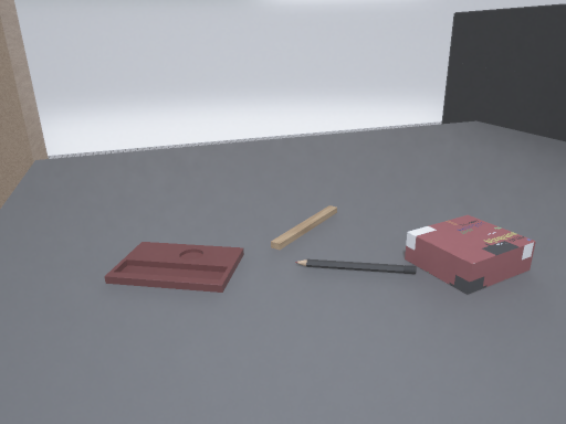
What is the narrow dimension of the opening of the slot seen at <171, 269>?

29mm

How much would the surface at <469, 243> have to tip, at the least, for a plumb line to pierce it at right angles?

0°

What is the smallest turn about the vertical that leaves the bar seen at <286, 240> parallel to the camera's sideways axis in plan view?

55°

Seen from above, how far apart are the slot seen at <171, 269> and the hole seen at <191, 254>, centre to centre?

39mm

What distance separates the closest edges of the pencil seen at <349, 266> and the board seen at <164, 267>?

66mm

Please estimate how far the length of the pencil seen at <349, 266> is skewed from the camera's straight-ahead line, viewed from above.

80°

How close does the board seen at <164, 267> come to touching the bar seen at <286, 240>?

37mm

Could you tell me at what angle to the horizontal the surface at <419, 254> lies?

90°

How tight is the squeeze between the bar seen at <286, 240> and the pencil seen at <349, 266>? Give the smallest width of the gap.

44mm

